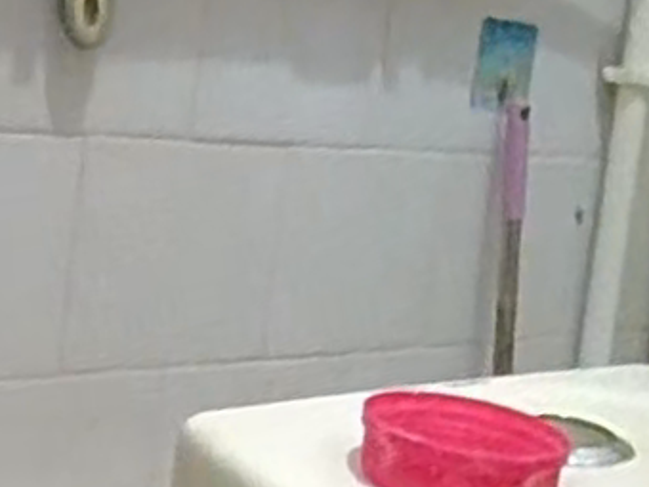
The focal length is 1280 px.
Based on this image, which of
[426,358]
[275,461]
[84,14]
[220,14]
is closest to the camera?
[275,461]

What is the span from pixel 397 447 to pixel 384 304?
0.38m

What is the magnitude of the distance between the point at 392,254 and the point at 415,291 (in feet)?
0.14

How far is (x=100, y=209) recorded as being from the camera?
80.1 cm

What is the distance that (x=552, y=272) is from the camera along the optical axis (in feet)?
3.48

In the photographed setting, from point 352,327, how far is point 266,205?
4.81 inches

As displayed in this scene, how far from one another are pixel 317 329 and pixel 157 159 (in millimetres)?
178

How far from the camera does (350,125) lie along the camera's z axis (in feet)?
2.92

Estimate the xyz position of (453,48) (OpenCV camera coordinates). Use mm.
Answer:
(95, -144, 943)

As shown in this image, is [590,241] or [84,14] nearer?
[84,14]

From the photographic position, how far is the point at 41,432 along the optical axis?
0.81m

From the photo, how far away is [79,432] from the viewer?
830mm

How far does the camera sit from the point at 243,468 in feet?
1.92

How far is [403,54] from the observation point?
910mm

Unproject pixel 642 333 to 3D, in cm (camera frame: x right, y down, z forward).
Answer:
(27.3, 7.7, 110.8)

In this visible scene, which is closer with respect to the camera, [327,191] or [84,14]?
[84,14]

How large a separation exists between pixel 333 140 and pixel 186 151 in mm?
113

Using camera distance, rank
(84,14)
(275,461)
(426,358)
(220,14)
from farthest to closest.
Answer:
1. (426,358)
2. (220,14)
3. (84,14)
4. (275,461)

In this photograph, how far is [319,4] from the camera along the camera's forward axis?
85.4 cm

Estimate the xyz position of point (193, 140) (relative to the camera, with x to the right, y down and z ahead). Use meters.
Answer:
(-0.084, -0.066, 0.822)

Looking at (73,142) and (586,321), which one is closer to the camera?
(73,142)

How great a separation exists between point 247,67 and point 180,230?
115mm

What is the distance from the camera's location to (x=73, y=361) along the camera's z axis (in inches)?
32.09
